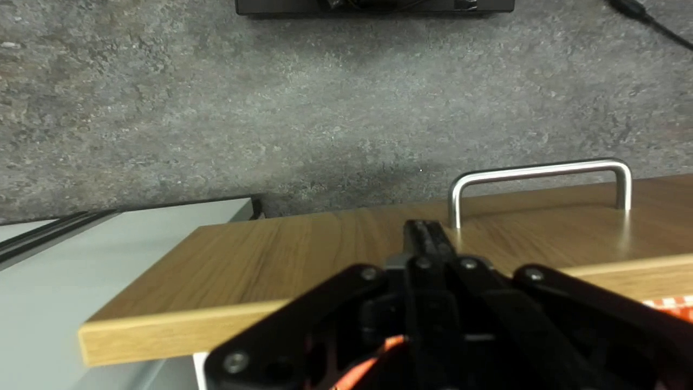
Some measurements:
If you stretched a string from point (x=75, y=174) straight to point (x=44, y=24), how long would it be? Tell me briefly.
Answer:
The distance of point (x=75, y=174) from point (x=44, y=24) is about 35.6 cm.
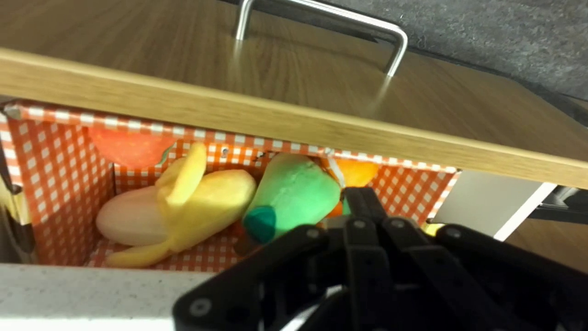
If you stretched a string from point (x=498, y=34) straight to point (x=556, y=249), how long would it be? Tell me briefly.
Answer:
The distance of point (x=498, y=34) from point (x=556, y=249) is about 88.5 cm.
